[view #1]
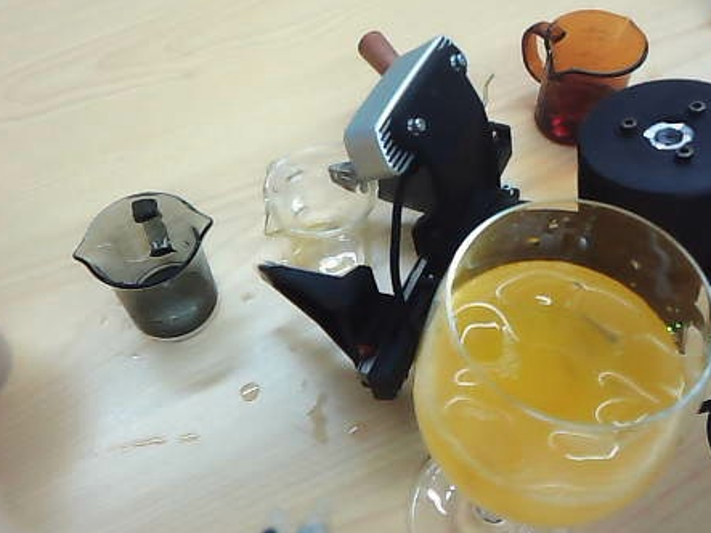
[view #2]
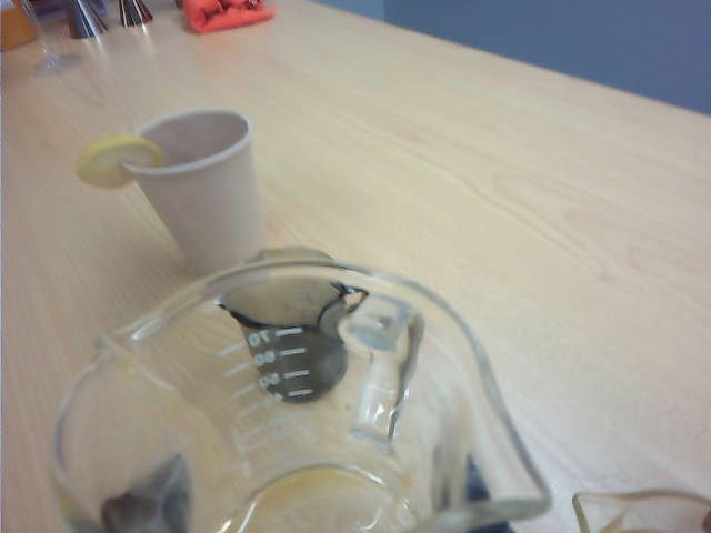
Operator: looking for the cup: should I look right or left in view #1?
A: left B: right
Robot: B: right
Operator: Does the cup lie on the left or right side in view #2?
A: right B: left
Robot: B: left
